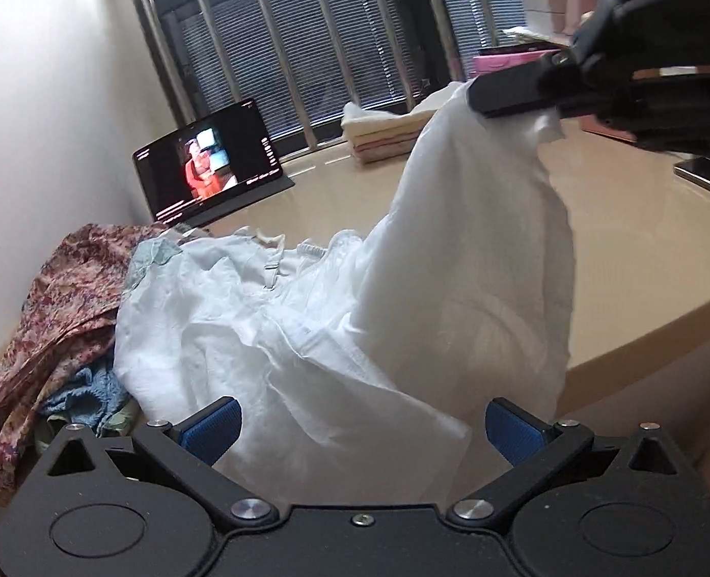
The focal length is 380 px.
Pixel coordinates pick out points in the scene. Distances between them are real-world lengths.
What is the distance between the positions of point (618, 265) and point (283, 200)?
1.606ft

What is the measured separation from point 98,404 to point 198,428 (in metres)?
0.219

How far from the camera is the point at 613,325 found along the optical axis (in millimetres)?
187

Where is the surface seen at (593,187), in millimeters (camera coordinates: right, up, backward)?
(253, 112, -338)

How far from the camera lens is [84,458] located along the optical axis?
71mm

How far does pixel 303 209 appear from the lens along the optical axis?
20.55 inches

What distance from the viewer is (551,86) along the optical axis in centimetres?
9.0

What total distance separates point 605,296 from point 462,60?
0.861m

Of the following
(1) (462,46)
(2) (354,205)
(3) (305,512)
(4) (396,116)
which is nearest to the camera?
(3) (305,512)

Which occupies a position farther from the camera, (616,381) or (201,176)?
(201,176)

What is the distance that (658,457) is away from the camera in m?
0.065

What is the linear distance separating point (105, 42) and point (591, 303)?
105.0 cm

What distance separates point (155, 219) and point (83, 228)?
246mm

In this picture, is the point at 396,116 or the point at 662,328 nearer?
the point at 662,328

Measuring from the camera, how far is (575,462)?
7.4 cm

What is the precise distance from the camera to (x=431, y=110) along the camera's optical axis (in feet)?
1.879

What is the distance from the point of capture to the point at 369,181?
1.769ft

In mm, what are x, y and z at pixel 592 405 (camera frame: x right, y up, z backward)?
(139, -67, -183)

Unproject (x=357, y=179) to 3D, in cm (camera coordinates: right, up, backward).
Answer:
(0.3, 16.6, -56.1)

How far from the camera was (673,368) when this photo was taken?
0.592 feet

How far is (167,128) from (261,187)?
0.424m

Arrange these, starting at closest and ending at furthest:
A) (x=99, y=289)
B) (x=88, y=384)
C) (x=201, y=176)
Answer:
(x=88, y=384) < (x=99, y=289) < (x=201, y=176)

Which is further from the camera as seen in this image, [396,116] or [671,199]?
[396,116]
